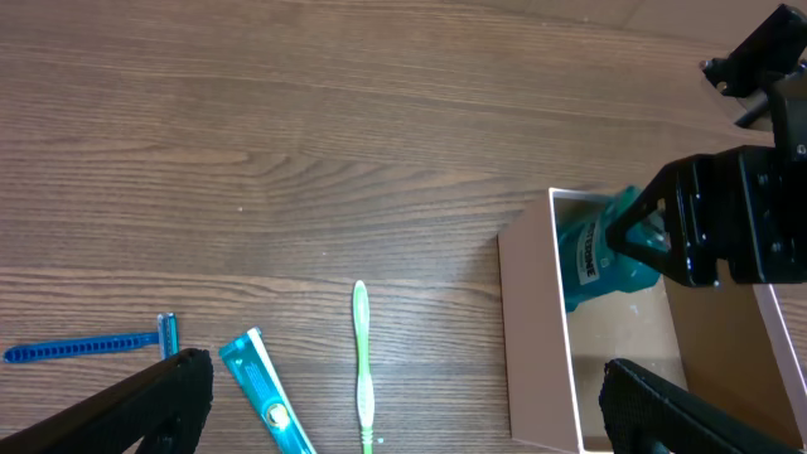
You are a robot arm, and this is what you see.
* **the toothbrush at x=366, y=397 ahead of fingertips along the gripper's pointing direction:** 161 mm
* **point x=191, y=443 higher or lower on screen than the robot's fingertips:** Lower
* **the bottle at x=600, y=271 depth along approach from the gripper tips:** 184 mm
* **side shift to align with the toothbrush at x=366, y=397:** Left 30 mm
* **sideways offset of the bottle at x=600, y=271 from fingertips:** Right 144 mm
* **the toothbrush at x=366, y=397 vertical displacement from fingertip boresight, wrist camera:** Down 191 mm
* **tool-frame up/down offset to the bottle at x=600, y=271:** Down 88 mm
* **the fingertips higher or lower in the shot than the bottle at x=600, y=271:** Lower
